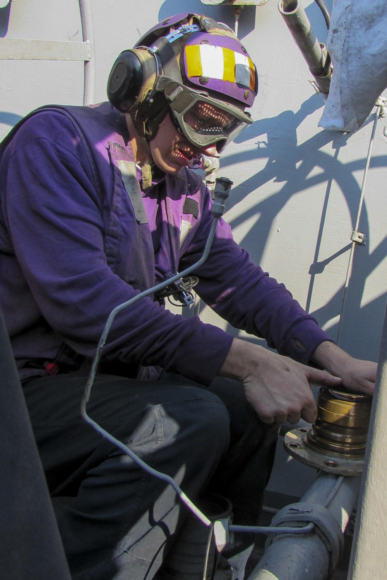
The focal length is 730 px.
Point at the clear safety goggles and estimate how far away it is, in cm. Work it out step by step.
Pixel: (204, 117)
Edge pixels: (164, 91), (238, 133)
Apparent size = √((238 − 164)² + (133 − 91)²) = 85 px
Real size ≈ 15.2 cm
Depth = focal length × real size / apparent size = 730 × 15.2 / 85 = 130.5 cm
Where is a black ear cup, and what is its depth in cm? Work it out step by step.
Pixel: (125, 81)
Edge pixels: (120, 110), (130, 50)
Apparent size = √((130 − 120)² + (110 − 50)²) = 61 px
Real size ≈ 10.4 cm
Depth = focal length × real size / apparent size = 730 × 10.4 / 61 = 124.5 cm
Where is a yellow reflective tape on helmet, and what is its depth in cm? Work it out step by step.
Pixel: (220, 64)
Edge pixels: (185, 54), (254, 74)
Apparent size = √((254 − 185)² + (74 − 54)²) = 72 px
Real size ≈ 12.6 cm
Depth = focal length × real size / apparent size = 730 × 12.6 / 72 = 127.8 cm
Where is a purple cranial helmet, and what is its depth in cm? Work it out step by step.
Pixel: (186, 80)
Edge pixels: (112, 69), (256, 90)
Apparent size = √((256 − 112)² + (90 − 69)²) = 146 px
Real size ≈ 25.7 cm
Depth = focal length × real size / apparent size = 730 × 25.7 / 146 = 128.5 cm
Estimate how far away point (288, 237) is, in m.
1.58
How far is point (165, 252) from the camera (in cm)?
136.1
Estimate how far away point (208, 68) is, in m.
1.27
